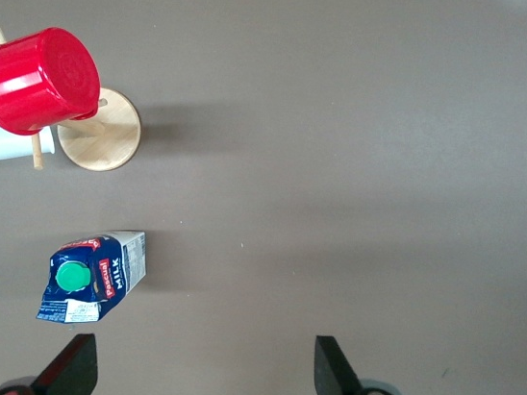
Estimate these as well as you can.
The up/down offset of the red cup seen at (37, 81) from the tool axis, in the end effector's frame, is 0.152 m up.
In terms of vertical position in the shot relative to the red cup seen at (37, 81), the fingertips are further down.
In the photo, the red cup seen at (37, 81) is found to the left of the gripper.
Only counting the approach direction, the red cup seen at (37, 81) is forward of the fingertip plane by 0.121 m.
